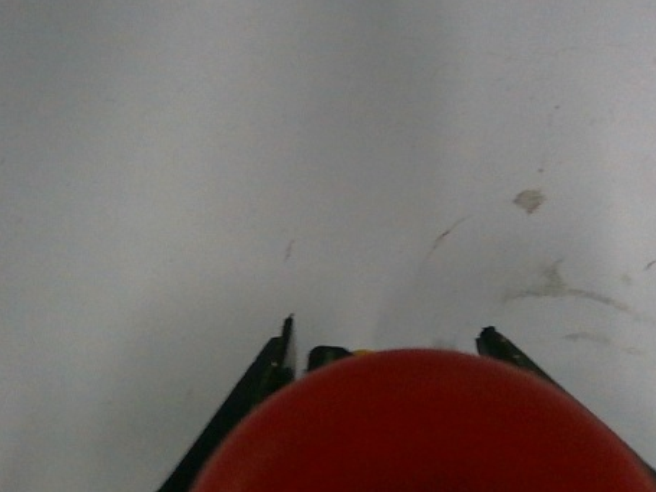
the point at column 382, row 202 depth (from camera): 5 in.
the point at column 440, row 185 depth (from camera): 5 in.
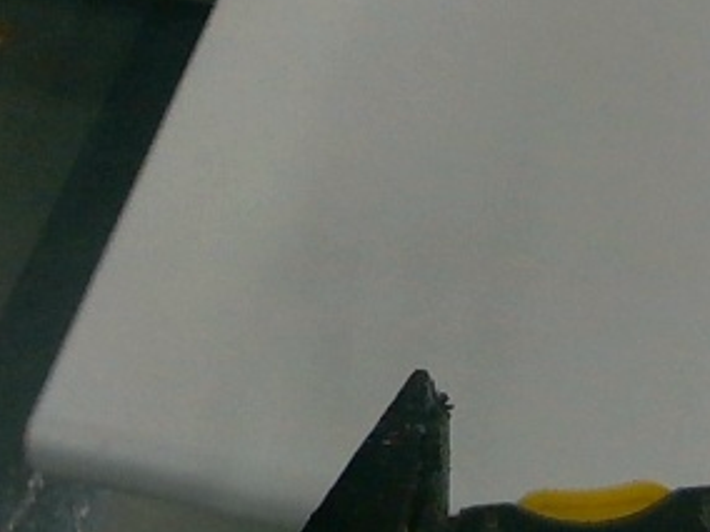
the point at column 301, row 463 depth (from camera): 10 in.
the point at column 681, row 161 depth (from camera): 11 in.
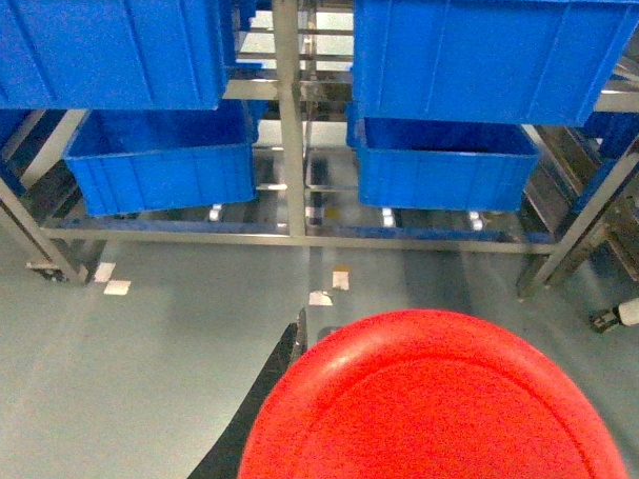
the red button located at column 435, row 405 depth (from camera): 3 in.
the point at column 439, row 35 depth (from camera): 20 in.
